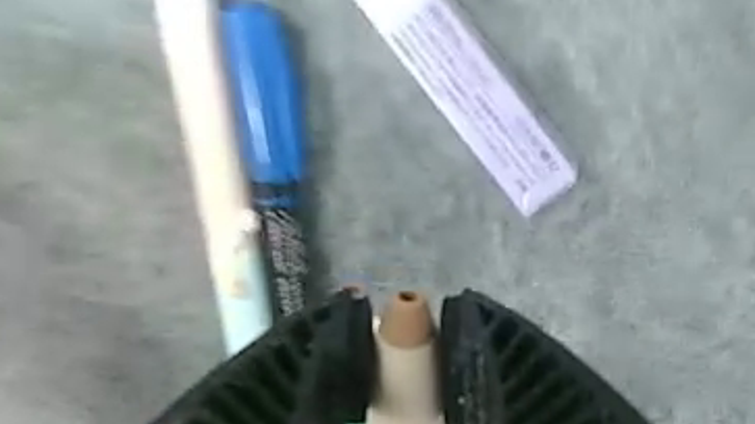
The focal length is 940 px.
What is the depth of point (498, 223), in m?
0.219
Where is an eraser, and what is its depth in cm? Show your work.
Pixel: (466, 84)
Edge pixels: (437, 107), (494, 62)
Apparent span = √((494 − 437)² + (107 − 62)²) = 73 px
Real span ≈ 1.5 cm
Depth = focal length × real span / apparent span = 940 × 1.5 / 73 = 19.3 cm
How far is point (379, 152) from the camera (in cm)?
21.5
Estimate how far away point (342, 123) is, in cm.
21.4
